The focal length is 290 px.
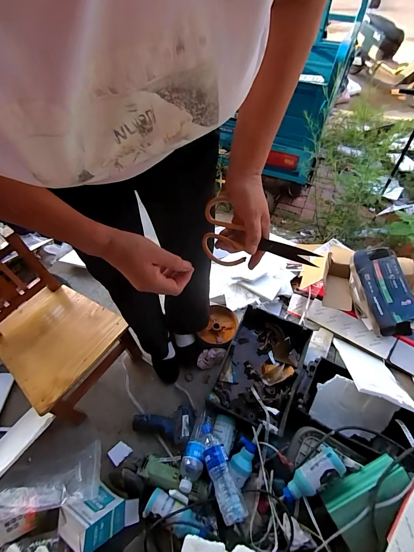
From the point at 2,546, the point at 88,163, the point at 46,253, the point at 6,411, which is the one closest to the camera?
the point at 88,163

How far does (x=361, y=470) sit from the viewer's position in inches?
30.43

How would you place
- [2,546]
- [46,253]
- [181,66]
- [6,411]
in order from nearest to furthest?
1. [181,66]
2. [2,546]
3. [6,411]
4. [46,253]

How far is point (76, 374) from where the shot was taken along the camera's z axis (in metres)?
0.813

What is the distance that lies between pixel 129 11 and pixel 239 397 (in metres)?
0.989

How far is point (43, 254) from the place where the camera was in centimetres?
123.6

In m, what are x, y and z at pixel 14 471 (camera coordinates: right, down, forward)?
(-0.552, 0.561, 0.838)

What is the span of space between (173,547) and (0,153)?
3.196 ft

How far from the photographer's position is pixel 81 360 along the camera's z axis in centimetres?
83.5

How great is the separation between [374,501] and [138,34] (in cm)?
98.5

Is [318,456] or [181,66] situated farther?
[318,456]

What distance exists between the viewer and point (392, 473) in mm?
723

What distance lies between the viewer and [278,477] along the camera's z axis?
0.802 meters

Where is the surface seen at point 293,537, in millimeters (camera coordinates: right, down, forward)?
(212, 640, 713)

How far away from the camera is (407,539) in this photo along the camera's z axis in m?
0.617

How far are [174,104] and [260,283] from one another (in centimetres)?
105.4

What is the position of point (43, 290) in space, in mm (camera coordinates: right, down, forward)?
(-541, 49, 967)

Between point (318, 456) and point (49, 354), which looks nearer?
point (318, 456)

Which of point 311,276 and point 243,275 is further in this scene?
point 243,275

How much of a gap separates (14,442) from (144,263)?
0.839 metres

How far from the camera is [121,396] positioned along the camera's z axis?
1.035 m

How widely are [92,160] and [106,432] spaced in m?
0.944

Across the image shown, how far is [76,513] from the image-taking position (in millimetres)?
731
